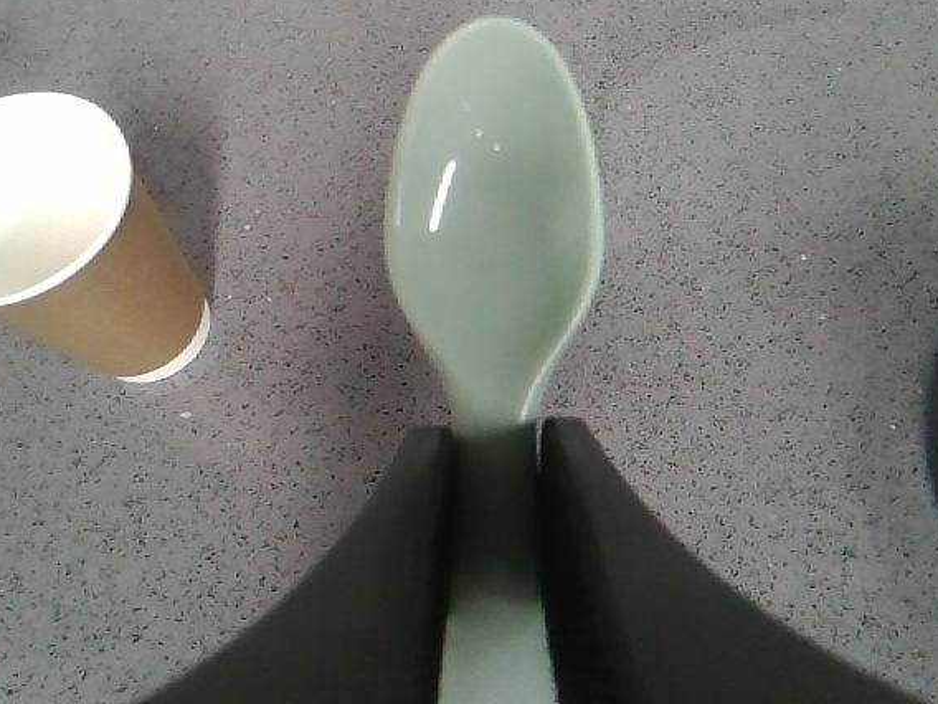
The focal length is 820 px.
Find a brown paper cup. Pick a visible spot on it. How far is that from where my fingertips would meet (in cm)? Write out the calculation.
Where the fingertips would meet: at (492, 474), depth ≈ 12.0 cm
Brown paper cup: at (86, 273), depth ≈ 28.9 cm
Ahead = object depth − fingertip depth = 28.9 − 12.0 = 16.9 cm
Right of the fingertips ≈ -14.1 cm
Down from the fingertips ≈ -2.9 cm
Distance = √(ahead² + right² + down²) = √(16.9² + (-14.1)² + (-2.9)²) = 22.2 cm
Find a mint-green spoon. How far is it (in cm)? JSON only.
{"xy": [494, 209], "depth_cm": 15.2}
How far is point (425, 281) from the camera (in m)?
0.14
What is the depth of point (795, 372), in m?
0.39
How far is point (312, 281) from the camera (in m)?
0.42
